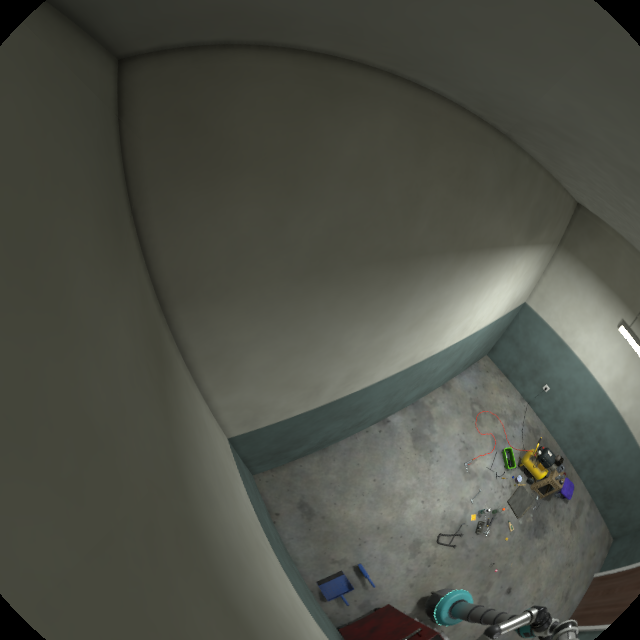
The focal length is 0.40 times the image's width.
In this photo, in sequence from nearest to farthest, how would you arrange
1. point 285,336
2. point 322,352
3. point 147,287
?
point 147,287
point 285,336
point 322,352

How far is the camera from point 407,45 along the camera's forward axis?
0.202 m

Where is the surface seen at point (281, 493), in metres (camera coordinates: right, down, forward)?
(-0.342, 1.539, 1.873)

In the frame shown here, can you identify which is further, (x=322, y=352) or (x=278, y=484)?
(x=278, y=484)

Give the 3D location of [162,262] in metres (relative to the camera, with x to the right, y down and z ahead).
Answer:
(-0.350, -0.128, 0.481)

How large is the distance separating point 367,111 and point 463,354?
2523 mm

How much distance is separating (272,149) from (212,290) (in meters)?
0.364

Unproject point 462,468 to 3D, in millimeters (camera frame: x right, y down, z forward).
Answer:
(1529, 1594, 2101)

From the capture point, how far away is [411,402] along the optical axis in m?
2.614

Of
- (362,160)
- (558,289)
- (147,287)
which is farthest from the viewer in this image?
(558,289)

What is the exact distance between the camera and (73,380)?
129 millimetres

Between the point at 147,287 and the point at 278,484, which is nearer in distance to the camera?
the point at 147,287

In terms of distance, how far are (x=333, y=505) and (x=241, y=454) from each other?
106.3 cm

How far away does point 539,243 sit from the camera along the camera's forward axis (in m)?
1.533

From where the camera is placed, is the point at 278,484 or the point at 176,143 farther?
the point at 278,484

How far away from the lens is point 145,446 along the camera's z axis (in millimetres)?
228

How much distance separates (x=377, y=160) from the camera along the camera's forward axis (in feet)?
1.784

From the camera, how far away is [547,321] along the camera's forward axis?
91.21 inches

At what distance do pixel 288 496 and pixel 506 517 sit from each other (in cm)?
238.5

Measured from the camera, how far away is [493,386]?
291.6 centimetres

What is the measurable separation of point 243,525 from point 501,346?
384.0 centimetres

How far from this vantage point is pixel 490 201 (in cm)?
85.6

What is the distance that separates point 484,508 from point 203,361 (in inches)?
116.61
